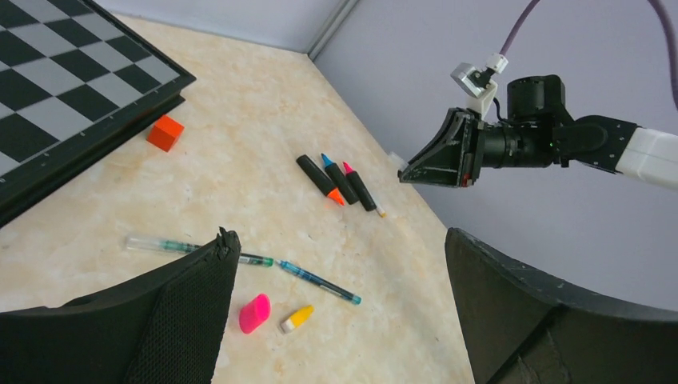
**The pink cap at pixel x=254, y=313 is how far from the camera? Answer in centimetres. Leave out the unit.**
30.3

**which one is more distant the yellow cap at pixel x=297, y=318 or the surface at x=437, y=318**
surface at x=437, y=318

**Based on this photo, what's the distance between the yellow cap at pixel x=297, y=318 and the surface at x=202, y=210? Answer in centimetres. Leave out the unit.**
15.1

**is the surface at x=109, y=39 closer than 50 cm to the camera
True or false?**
True.

